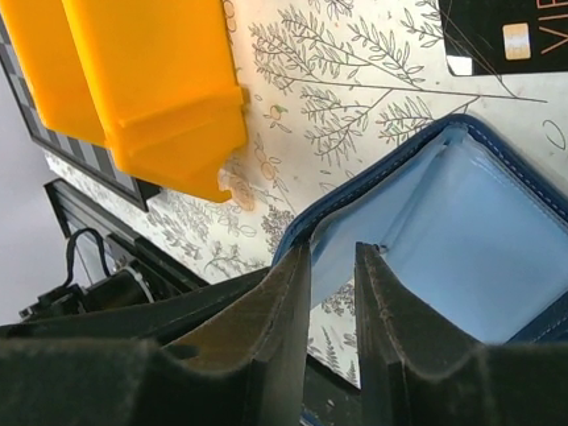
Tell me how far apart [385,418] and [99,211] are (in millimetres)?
657

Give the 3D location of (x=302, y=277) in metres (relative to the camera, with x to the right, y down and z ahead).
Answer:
(0.004, 0.014, 0.117)

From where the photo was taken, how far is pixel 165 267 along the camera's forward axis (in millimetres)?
540

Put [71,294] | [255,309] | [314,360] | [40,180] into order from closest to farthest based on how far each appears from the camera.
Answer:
[255,309]
[314,360]
[71,294]
[40,180]

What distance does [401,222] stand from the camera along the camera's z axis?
21.1 centimetres

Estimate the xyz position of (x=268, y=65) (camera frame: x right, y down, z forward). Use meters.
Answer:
(-0.008, -0.075, 0.261)

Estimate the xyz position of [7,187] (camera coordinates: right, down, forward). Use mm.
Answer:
(-386, -36, 762)

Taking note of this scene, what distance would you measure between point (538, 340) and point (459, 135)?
3.28 inches

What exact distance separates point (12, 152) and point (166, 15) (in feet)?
1.963

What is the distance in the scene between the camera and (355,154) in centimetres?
23.7

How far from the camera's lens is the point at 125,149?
0.248 m

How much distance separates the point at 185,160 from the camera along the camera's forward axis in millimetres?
275

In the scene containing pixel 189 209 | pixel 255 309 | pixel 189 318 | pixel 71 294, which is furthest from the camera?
pixel 71 294

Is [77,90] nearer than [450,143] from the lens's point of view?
No

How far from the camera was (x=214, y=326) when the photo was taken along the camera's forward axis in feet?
0.290

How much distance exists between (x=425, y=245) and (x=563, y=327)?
0.198 feet

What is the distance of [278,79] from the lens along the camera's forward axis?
25.9 centimetres

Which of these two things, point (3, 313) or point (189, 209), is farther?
point (3, 313)

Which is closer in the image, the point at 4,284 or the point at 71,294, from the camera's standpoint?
the point at 71,294

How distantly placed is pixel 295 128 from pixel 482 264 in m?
0.118

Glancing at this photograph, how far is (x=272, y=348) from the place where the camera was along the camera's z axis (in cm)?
7.7

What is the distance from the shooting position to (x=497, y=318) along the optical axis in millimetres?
199

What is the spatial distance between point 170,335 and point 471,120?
12.3 cm
